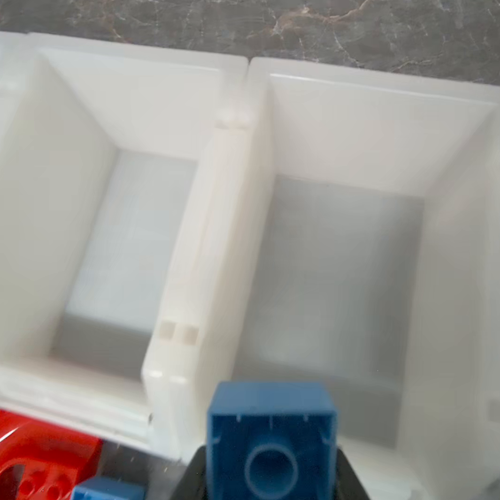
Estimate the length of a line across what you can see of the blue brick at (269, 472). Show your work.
True size ≈ 2.9 cm
Endpoints: (206, 472), (335, 474)
Apparent size = √((335 − 206)² + (474 − 472)²) = 129 px
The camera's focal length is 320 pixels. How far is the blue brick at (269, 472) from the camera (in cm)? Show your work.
Depth = focal length × true size / apparent size = 320 × 2.9 / 129 = 7.2 cm
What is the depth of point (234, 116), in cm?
14.1
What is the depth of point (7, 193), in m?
0.156
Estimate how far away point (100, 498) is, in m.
0.169
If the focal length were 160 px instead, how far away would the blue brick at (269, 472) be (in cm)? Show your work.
Depth = focal length × true size / apparent size = 160 × 2.9 / 129 = 3.6 cm
